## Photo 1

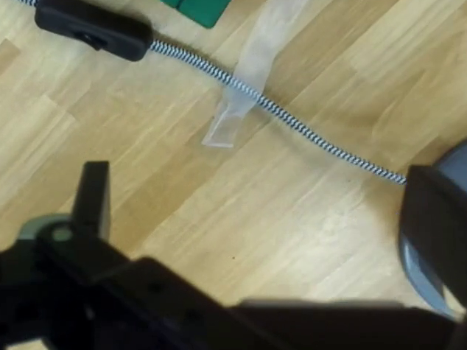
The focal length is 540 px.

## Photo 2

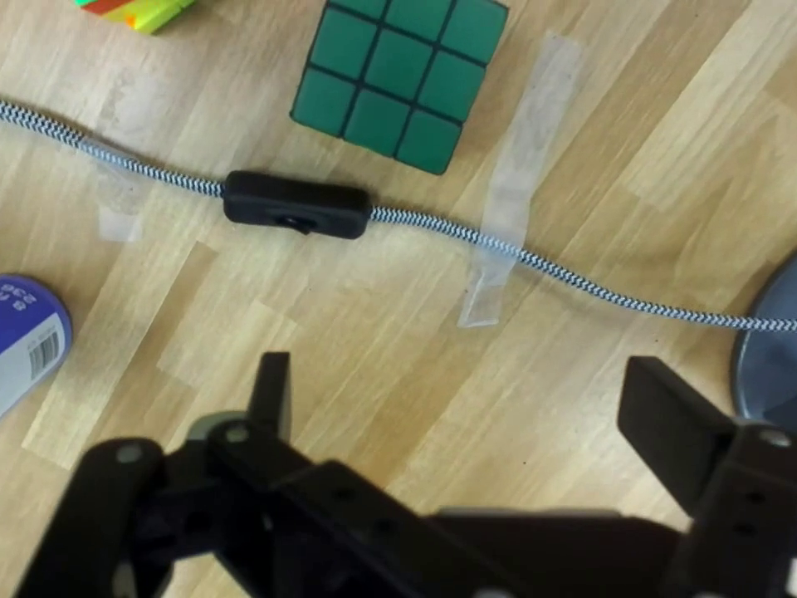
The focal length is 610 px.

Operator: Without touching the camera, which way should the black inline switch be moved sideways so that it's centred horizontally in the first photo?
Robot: right
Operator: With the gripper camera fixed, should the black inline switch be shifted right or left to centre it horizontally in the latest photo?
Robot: right
